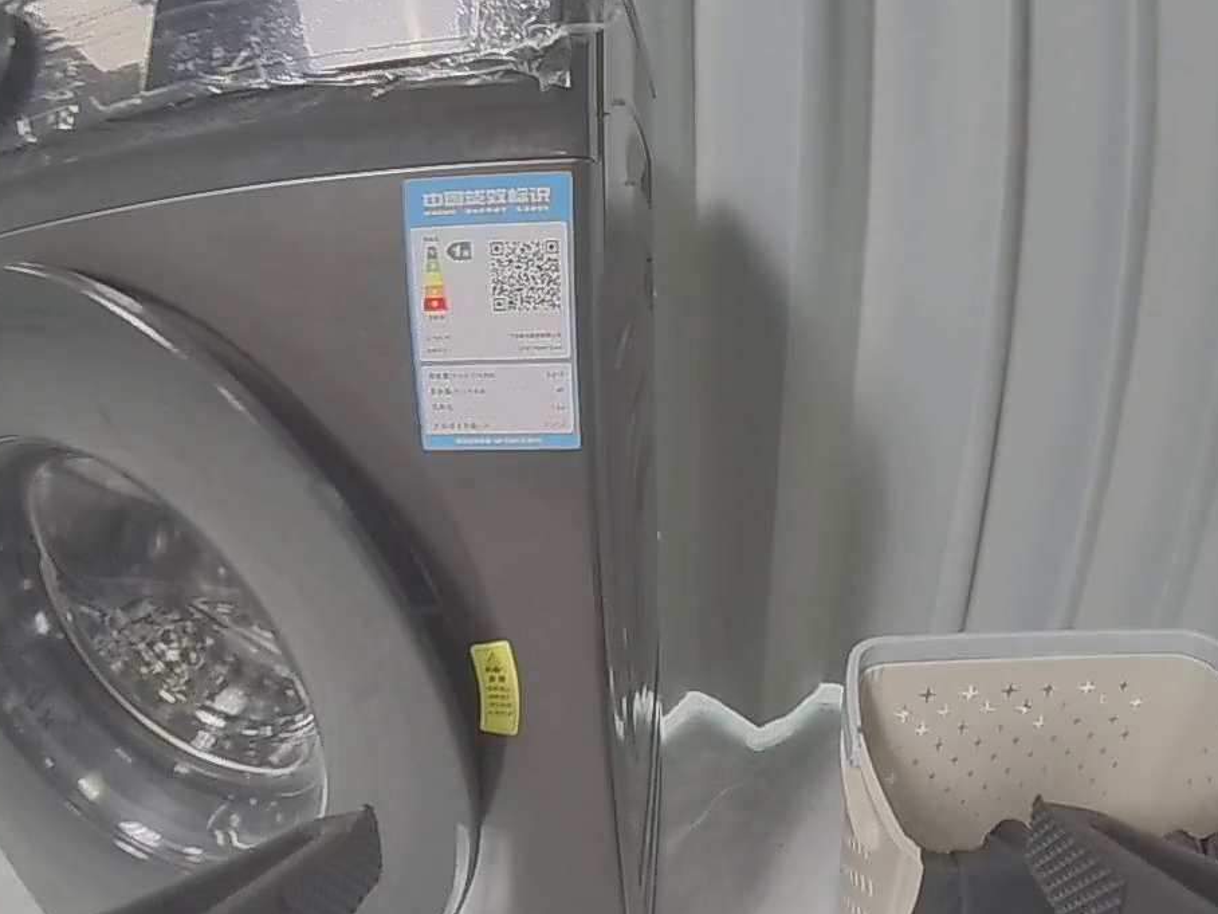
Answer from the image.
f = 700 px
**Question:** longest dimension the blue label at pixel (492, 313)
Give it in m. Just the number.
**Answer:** 0.107

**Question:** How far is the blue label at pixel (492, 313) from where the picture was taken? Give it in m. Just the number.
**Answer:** 0.262

